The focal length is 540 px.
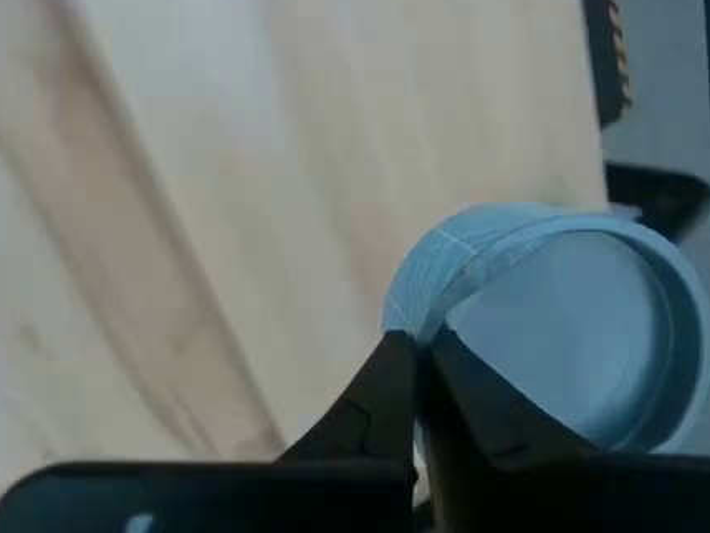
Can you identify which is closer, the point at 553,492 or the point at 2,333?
the point at 553,492

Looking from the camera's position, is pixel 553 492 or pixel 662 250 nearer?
pixel 553 492

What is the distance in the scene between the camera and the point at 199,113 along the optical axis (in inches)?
7.29

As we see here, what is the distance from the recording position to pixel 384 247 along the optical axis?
0.230 metres

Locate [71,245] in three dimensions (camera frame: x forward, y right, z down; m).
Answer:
(0.220, -0.116, -0.008)

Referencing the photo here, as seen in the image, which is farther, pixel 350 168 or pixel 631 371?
pixel 350 168

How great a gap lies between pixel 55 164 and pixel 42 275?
46 mm

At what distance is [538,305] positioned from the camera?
0.124m

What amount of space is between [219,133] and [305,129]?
3.2 cm

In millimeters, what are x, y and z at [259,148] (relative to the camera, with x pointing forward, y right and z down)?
(197, -35, -43)

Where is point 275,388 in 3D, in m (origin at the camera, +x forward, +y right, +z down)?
(0.227, -0.033, 0.051)

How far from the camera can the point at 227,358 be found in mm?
262

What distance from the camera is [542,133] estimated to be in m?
0.250

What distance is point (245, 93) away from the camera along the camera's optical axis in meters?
0.190

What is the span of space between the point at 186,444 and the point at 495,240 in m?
0.214

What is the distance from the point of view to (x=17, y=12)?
19.3 centimetres

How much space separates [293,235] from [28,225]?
105 millimetres

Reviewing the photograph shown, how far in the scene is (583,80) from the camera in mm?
252

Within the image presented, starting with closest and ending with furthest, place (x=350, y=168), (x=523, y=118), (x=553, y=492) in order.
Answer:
(x=553, y=492) → (x=350, y=168) → (x=523, y=118)

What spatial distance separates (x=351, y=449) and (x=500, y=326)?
7.1cm

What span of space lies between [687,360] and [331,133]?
0.140 meters

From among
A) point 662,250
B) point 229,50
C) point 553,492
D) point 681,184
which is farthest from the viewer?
point 681,184

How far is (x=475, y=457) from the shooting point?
0.205 ft
